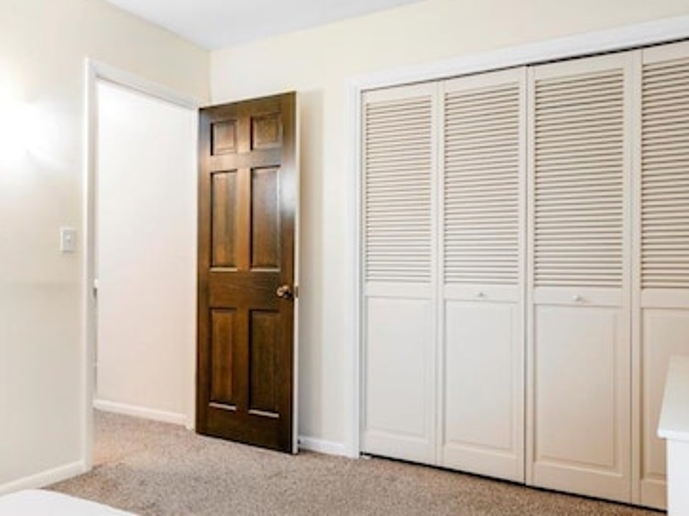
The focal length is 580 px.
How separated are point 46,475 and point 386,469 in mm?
1736

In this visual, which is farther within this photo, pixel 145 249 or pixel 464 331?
pixel 145 249

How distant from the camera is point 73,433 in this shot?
2.95m

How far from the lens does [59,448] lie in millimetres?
2882

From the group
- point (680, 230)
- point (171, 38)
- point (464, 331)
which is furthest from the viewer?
point (171, 38)

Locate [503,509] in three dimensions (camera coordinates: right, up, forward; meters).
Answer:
(0.72, -1.14, 2.54)

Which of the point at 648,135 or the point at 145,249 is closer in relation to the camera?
the point at 648,135

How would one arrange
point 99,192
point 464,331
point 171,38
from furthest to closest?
point 99,192, point 171,38, point 464,331

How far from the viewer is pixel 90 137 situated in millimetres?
3100

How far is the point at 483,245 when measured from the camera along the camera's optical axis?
3053 millimetres

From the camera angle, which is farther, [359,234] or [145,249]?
[145,249]

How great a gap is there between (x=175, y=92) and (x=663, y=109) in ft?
8.80

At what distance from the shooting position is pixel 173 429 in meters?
3.85

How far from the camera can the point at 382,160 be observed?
3377 millimetres

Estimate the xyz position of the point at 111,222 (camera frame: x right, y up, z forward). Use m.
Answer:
(-1.79, 0.26, 4.45)

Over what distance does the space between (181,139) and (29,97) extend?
1.34 m

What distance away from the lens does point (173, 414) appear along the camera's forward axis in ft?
13.3

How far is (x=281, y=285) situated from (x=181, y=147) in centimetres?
142

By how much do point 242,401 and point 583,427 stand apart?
1.95 meters

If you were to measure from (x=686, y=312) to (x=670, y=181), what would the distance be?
0.59 meters

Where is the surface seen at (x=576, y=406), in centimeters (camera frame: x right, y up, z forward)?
(112, -72, 275)

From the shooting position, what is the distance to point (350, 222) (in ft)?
11.1

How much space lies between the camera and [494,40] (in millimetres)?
3043
